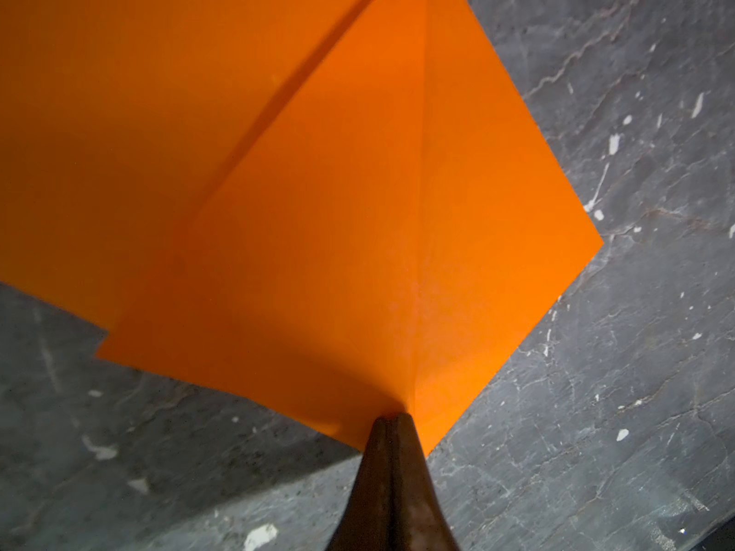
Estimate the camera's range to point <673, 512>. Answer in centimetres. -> 19 cm
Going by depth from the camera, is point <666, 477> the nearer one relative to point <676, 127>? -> no
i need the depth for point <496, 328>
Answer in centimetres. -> 10 cm
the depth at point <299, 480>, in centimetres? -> 10 cm
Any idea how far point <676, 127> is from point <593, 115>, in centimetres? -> 4 cm
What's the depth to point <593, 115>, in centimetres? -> 8 cm
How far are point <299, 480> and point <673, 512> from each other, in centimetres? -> 25 cm
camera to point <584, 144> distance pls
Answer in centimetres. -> 8 cm
